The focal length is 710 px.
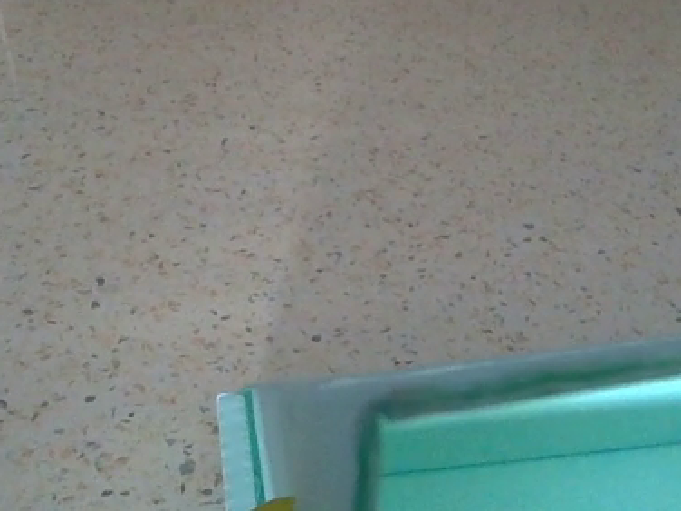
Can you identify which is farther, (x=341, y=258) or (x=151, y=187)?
(x=151, y=187)

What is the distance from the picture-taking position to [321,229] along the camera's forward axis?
0.919 feet

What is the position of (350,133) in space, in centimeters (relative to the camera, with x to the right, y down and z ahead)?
(0.4, -5.8, 33.8)

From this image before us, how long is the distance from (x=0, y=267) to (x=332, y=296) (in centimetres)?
12.0

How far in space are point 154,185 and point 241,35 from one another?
6.12 inches

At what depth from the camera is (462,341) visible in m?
0.241

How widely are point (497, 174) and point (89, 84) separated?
0.206m

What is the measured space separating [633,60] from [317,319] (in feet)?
0.971

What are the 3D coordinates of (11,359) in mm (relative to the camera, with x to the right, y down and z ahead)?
(-104, 33, 217)

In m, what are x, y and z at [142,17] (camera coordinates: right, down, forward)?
(-0.118, -0.142, 0.420)

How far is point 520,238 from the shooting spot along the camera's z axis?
0.287 m

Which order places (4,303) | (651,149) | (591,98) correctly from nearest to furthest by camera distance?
(4,303) < (651,149) < (591,98)

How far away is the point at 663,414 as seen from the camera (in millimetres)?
209

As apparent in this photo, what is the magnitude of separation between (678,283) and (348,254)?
127 millimetres

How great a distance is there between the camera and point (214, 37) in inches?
16.02

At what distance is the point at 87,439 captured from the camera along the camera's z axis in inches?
7.77

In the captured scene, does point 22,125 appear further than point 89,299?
Yes

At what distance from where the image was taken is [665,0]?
0.514 m

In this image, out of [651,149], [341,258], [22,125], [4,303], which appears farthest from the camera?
[651,149]

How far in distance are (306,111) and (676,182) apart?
17.6 cm

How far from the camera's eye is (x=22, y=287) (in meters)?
0.241

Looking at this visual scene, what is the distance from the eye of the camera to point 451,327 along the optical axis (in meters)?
0.246

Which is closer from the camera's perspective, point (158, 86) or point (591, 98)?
point (158, 86)
